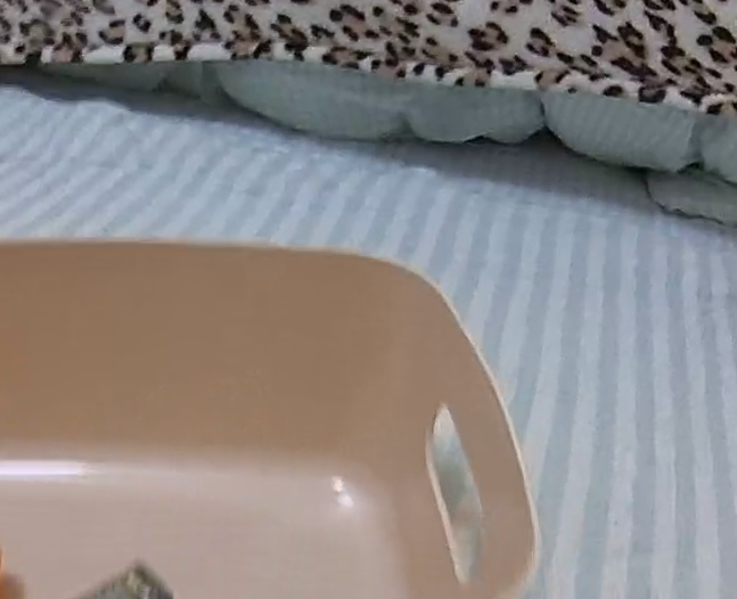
how far between the spot at pixel (400, 245) and the spot at pixel (687, 0)
I need it in mm. Number only.
Answer: 305
Now determine: the spot at pixel (371, 549) or the spot at pixel (180, 21), which is farther from the camera?
Answer: spot at pixel (180, 21)
I'm trying to tell which is farther from the camera, the spot at pixel (391, 35) or the spot at pixel (395, 487).
Answer: spot at pixel (391, 35)
Is the spot at pixel (59, 212) less than 1000 millimeters away from where the picture was taken?
Answer: Yep.
Between the spot at pixel (371, 549) and the spot at pixel (59, 212), how far is it? I need it in mm. Number only.
Answer: 357
what depth is the spot at pixel (400, 245) at
I need it in mm. Number only.
Answer: 602
